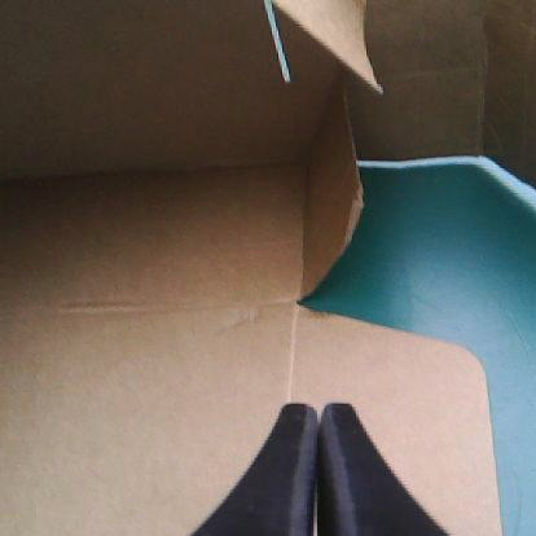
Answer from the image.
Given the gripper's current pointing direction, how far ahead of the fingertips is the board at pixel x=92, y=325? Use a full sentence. Looking down the gripper's axis, the fingertips are behind the board at pixel x=92, y=325 by 222 millimetres.
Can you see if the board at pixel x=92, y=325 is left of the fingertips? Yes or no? yes
